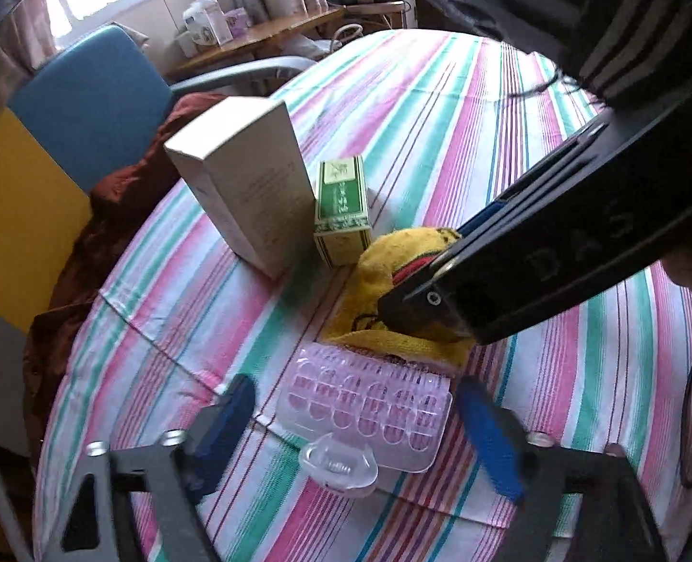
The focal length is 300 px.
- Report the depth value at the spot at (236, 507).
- About 4.5 inches from the camera.
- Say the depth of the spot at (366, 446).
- 3.9 inches from the camera.
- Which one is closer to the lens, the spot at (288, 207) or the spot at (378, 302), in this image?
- I'd say the spot at (378, 302).
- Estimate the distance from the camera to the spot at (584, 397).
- The depth is 4.2 inches.
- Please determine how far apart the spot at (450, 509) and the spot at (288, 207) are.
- They're about 6.9 inches apart.
